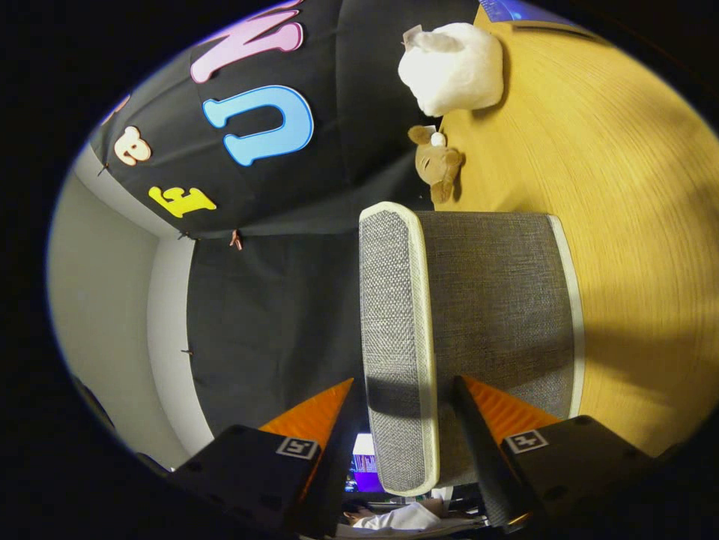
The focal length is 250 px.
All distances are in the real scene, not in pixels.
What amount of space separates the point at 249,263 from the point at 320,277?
419 mm

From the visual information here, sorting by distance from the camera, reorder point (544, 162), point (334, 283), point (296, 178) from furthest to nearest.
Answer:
point (334, 283) > point (296, 178) > point (544, 162)

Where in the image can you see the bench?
(641, 225)

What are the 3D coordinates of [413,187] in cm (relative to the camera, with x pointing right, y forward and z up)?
(20.1, 89.9, 37.2)

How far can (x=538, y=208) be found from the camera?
0.209m

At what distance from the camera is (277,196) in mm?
964

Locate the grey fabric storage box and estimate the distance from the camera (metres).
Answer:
[476, 300], 0.150 metres

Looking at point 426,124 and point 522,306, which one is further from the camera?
point 426,124

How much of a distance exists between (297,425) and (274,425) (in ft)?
0.035

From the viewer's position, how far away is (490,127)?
27.0 centimetres

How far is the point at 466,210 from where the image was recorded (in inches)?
17.12

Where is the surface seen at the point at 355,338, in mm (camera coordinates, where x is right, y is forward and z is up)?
(-25, 997, -328)

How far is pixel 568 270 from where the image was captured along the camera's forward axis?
0.516 ft

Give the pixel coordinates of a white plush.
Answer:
(453, 67)

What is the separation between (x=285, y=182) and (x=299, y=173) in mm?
85

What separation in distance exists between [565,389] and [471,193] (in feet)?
1.282

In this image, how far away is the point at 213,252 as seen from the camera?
1.272 m

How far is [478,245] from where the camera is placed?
0.534ft

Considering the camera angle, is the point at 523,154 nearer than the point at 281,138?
Yes

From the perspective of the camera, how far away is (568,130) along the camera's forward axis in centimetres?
12.4
